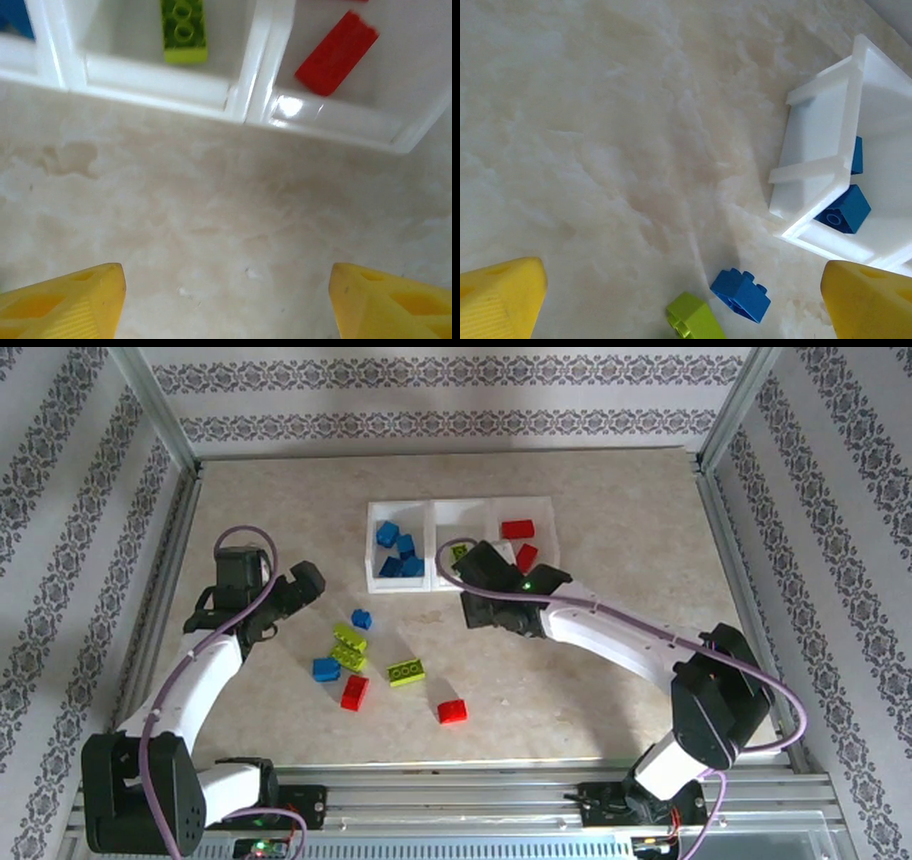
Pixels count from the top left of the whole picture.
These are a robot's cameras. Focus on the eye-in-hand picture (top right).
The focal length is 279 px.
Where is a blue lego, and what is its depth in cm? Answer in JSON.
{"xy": [741, 294], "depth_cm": 19.9}
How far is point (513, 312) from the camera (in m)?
0.08
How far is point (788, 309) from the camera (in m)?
0.25
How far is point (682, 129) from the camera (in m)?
0.23
